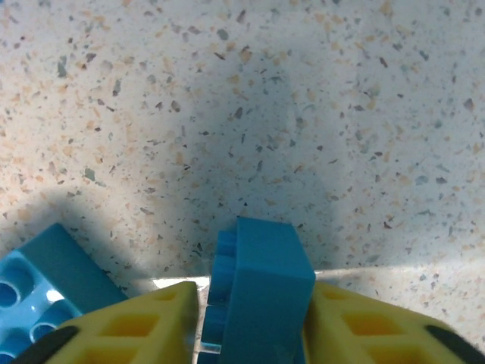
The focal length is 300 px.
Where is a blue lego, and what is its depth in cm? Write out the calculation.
Pixel: (265, 262)
Endpoints: (210, 289), (309, 303)
Span in the image = sqrt((309 - 210)^2 + (303 - 289)^2) = 100 px
Real span ≈ 2.5 cm
Distance = focal length * real span / span in the image = 300 * 2.5 / 100 = 7.5 cm
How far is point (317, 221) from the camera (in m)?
0.099
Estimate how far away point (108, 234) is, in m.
0.099
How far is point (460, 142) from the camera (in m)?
0.093
